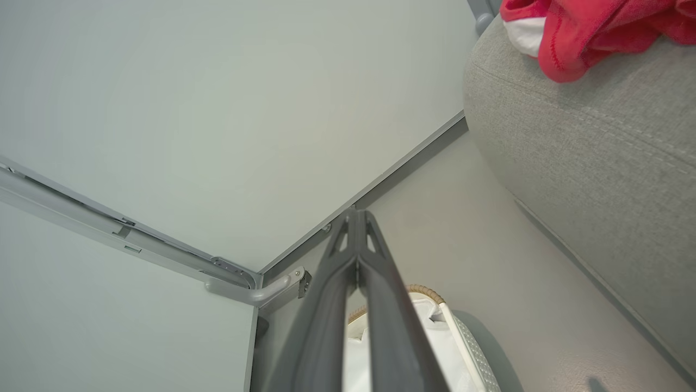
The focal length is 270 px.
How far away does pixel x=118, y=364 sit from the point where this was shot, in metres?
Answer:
It's about 0.503 metres away.
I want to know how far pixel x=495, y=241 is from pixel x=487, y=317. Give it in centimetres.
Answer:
Just about 14.3 centimetres.
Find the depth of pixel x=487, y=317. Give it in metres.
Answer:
0.458 metres.
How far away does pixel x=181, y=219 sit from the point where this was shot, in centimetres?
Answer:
That's 75.6 centimetres.
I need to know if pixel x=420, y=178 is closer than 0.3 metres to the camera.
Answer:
No.
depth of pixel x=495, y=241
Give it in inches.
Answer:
Estimated at 20.4 inches.
